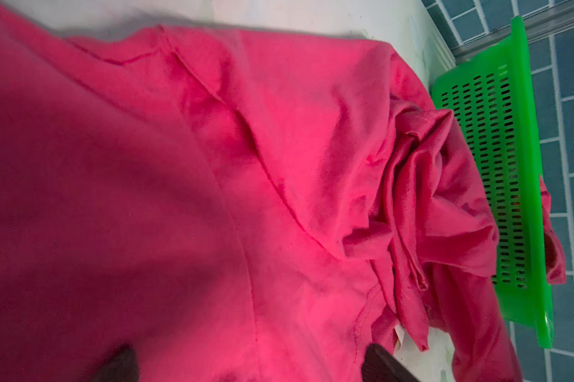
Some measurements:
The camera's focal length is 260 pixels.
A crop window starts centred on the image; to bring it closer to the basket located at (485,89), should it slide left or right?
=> right
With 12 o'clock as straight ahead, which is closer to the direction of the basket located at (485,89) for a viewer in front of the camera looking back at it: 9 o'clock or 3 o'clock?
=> 9 o'clock
